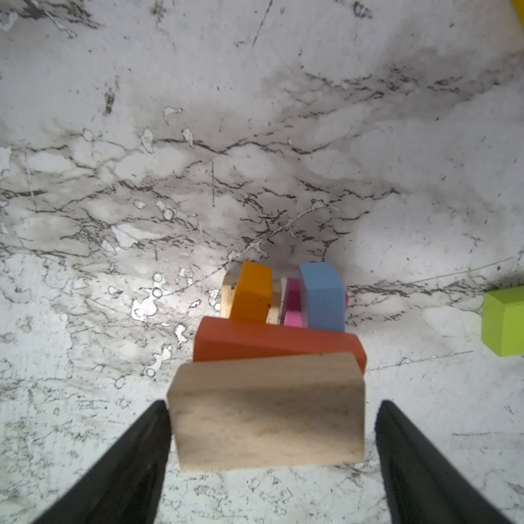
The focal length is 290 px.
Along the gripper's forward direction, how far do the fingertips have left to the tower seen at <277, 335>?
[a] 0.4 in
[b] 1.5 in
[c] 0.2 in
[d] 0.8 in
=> [d]
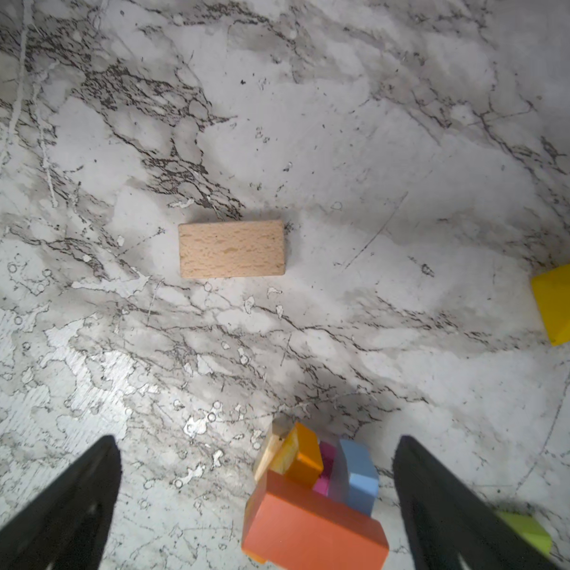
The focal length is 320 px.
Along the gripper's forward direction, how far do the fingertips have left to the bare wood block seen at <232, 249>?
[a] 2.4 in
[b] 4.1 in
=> [b]
